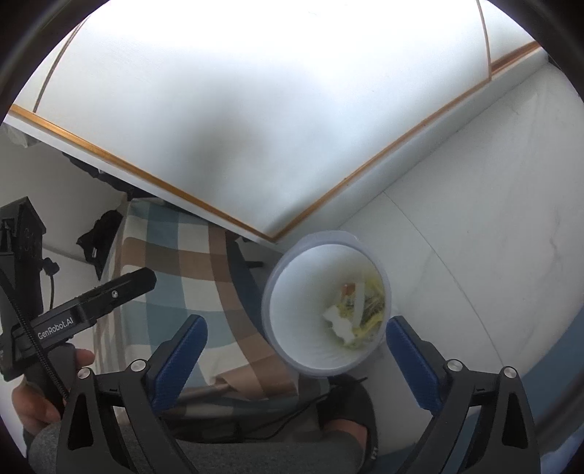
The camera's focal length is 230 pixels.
which nearer the spot at [219, 161] vs the spot at [307, 352] - the spot at [219, 161]
viewer distance to the spot at [347, 264] - 36 cm
the spot at [218, 362] distance to camera - 25 cm
the spot at [307, 352] → the spot at [218, 362] length - 15 cm
